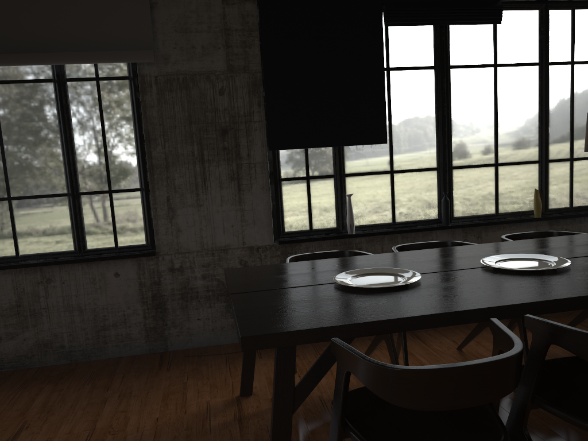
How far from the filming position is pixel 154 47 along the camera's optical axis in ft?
15.2

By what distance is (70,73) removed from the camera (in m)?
4.64

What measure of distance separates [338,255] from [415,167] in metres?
1.62

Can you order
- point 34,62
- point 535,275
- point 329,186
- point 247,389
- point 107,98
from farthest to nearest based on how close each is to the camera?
point 329,186 > point 107,98 > point 34,62 > point 247,389 > point 535,275

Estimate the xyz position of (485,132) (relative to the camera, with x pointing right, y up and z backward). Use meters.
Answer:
(2.04, 1.12, -5.43)

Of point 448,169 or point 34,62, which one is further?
point 448,169

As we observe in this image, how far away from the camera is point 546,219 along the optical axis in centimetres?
552

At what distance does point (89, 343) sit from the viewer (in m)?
4.87

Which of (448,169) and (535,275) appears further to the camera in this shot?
(448,169)

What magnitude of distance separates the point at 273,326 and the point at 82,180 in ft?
10.6

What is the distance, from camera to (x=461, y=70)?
530 cm

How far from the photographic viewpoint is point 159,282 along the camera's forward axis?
16.1 feet

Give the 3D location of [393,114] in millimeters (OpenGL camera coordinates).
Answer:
(1023, 1257, -5228)

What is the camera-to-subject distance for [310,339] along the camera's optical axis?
7.46 ft

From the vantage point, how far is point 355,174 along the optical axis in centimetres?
522

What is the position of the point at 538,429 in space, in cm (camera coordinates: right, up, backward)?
(153, -120, -317)

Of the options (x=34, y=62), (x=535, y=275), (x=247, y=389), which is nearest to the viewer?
(x=535, y=275)

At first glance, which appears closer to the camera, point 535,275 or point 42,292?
point 535,275

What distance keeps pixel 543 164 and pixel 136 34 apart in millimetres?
4382

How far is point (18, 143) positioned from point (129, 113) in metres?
1.02

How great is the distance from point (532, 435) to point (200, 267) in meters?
3.14

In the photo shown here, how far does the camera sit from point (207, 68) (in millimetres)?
4751

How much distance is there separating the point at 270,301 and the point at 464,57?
3.85 metres
